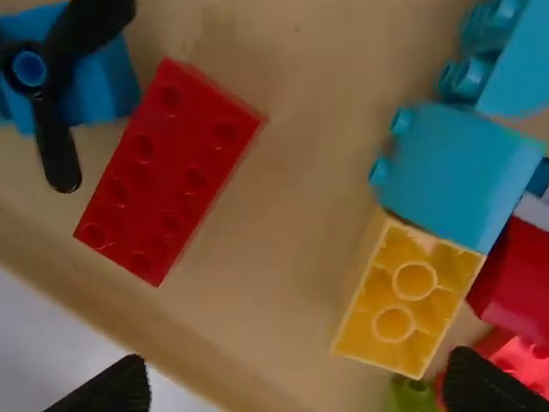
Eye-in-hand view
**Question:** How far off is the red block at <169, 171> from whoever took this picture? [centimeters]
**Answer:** Around 12.6 cm

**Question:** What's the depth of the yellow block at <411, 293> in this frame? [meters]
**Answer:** Around 0.127 m

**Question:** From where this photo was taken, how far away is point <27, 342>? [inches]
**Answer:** Around 7.0 in

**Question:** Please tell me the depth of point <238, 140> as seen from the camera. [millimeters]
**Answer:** Around 122 mm

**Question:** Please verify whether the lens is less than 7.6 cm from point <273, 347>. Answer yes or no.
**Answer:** No

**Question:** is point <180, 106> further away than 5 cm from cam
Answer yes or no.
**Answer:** Yes

